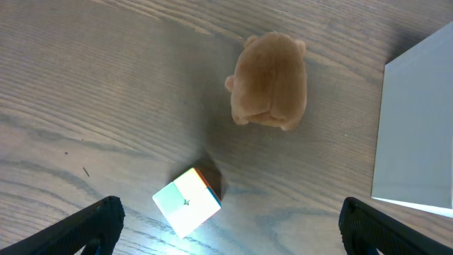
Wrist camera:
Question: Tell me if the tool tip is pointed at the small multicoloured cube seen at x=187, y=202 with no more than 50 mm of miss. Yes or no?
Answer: No.

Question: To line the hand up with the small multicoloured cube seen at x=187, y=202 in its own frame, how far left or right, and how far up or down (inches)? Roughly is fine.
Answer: The in-plane displacement from the gripper axis to the small multicoloured cube seen at x=187, y=202 amounts to 2 in left and 4 in down.

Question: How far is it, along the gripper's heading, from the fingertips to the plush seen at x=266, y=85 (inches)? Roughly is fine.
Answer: 6 in or so.

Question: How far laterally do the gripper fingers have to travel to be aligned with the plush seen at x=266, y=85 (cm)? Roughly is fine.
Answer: 4 cm right to line up with the plush seen at x=266, y=85.

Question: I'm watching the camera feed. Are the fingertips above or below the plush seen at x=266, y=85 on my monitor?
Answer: The fingertips appear below the plush seen at x=266, y=85 in the image.

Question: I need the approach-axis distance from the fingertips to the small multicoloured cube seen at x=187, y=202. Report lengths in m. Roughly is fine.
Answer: Roughly 0.10 m ahead of the tips.

